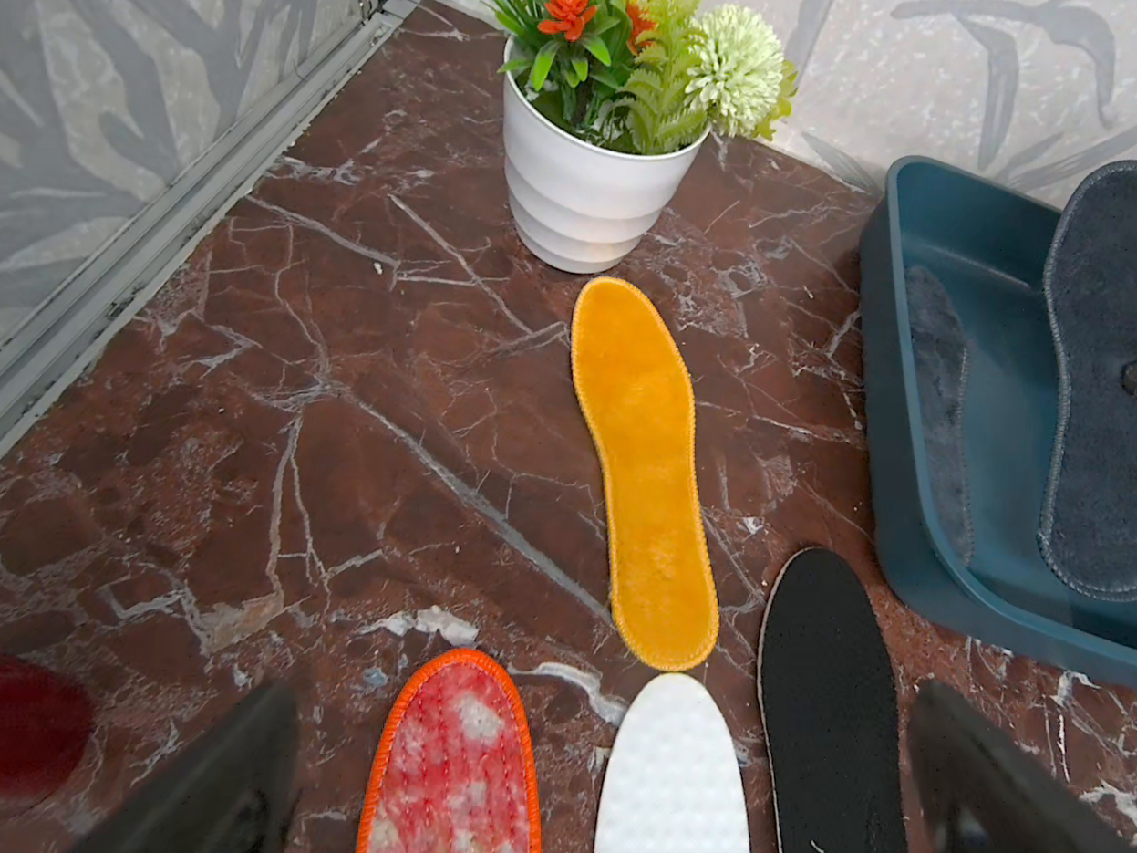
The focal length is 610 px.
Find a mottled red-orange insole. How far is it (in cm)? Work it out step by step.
Position in the image: (450, 813)
Opposite edges: (369, 785), (535, 785)
Span in pixels = 535 - 369 = 166 px
True span ≈ 6.9 cm
Distance = focal length · true span / span in pixels = 610 · 6.9 / 166 = 25.4 cm
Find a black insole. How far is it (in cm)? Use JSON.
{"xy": [827, 691], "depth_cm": 32.5}
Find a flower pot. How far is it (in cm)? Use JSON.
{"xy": [590, 197], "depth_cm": 35.9}
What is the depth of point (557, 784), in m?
0.28
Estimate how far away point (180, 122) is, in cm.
43.1
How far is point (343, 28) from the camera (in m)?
0.56
